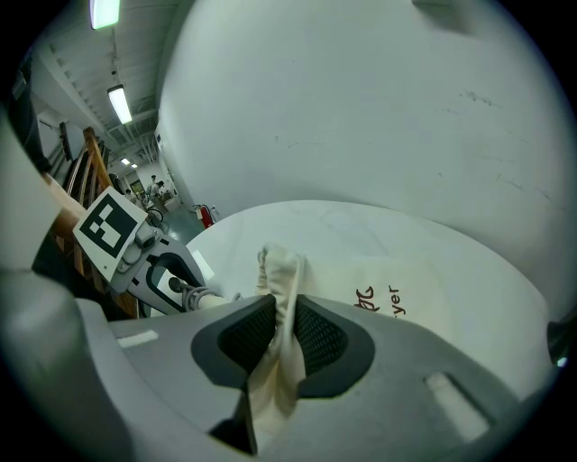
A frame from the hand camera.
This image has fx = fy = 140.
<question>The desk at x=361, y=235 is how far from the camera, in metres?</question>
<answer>0.278 metres</answer>
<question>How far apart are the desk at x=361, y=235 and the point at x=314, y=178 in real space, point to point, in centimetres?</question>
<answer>26.3 centimetres</answer>
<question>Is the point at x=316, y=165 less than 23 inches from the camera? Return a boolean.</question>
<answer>true</answer>
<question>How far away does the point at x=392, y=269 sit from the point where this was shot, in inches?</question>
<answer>7.8 inches</answer>
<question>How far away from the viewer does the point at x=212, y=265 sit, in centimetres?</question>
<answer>28.7 centimetres</answer>
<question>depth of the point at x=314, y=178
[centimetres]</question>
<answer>44.8 centimetres</answer>
